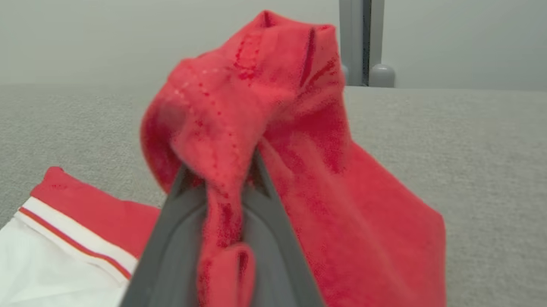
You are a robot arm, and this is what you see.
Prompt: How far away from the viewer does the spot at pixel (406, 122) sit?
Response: Approx. 300 millimeters.

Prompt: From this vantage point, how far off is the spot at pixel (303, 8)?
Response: Approx. 588 millimeters.

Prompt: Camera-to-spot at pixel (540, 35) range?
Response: Approx. 528 millimeters.

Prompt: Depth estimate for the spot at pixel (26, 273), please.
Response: Approx. 194 millimeters.

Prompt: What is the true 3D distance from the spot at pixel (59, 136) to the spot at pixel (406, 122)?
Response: Approx. 310 millimeters.

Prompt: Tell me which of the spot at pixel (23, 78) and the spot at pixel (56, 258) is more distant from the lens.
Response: The spot at pixel (23, 78).

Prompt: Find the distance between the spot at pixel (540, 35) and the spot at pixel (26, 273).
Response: Approx. 643 millimeters.

